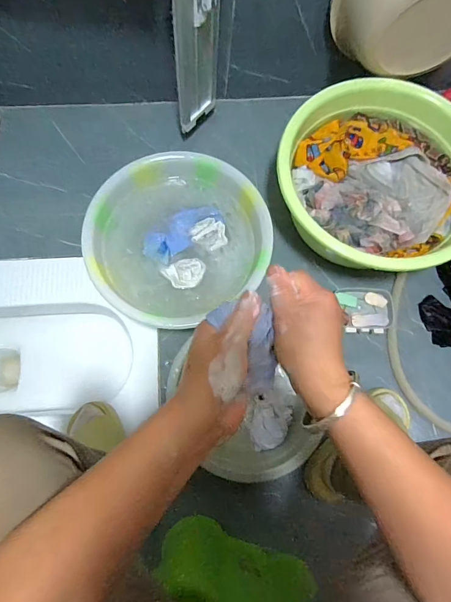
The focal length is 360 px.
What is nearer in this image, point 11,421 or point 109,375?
point 11,421

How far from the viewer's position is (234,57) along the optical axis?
823 mm

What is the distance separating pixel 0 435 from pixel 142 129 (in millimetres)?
786

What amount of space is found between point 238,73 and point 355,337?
662mm

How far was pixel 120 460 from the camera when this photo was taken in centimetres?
25.5

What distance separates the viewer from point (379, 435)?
0.265 metres

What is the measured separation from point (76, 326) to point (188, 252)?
17.50 inches

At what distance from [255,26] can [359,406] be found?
0.836 meters

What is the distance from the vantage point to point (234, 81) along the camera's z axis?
86.7 centimetres

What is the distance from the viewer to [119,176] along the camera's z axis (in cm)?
70.0

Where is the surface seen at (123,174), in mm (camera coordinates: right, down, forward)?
(-202, -251, 704)

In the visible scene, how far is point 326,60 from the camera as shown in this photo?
2.743 ft

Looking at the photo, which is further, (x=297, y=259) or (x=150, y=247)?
(x=297, y=259)

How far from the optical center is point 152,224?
2.466 ft

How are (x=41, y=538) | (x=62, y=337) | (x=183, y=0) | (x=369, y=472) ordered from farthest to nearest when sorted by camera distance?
(x=62, y=337), (x=183, y=0), (x=369, y=472), (x=41, y=538)

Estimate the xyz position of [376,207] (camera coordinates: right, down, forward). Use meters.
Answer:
(0.295, -0.182, 0.721)

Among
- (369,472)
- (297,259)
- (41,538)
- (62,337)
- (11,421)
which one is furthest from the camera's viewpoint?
(62,337)

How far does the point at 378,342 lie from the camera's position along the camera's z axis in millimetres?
762

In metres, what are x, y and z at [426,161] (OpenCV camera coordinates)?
(0.396, -0.276, 0.733)

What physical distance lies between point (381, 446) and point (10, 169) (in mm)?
938

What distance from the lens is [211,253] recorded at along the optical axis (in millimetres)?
736

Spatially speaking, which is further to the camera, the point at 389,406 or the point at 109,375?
the point at 109,375

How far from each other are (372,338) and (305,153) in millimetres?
406
